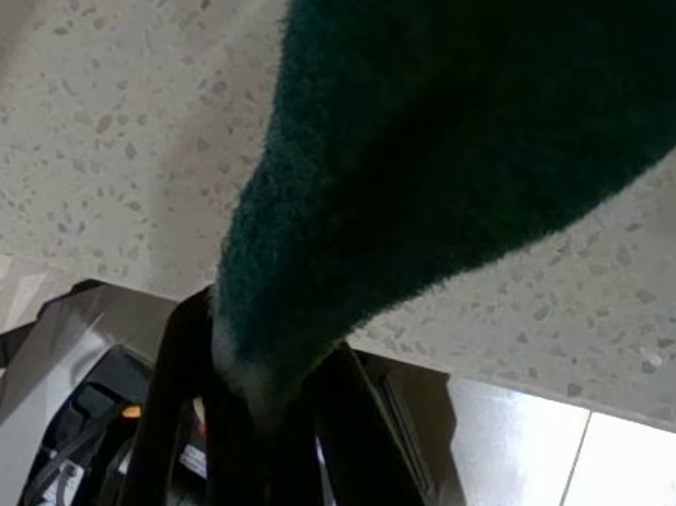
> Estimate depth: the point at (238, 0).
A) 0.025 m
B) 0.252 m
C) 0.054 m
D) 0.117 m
B
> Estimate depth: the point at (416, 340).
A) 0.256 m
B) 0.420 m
A
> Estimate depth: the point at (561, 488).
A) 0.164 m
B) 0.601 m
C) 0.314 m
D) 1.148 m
D
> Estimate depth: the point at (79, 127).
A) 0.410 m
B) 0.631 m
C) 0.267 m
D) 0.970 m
C
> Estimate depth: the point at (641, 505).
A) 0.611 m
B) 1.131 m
B
